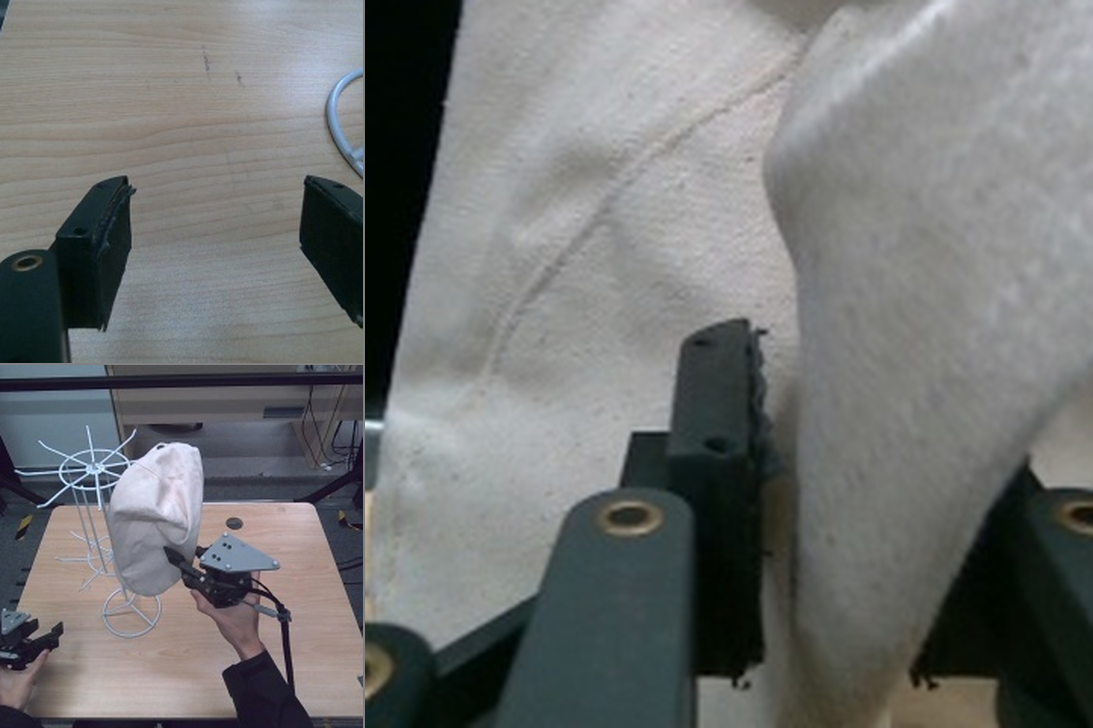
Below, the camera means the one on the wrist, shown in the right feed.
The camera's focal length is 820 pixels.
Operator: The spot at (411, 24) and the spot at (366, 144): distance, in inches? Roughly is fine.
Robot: 7 in
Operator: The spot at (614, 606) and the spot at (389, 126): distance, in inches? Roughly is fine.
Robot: 49 in
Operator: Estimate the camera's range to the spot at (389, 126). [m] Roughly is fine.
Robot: 1.16 m
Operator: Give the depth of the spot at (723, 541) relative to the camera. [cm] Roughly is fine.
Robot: 8 cm
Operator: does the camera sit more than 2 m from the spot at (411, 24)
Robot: nope
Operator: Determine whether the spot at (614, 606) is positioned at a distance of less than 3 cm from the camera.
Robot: nope
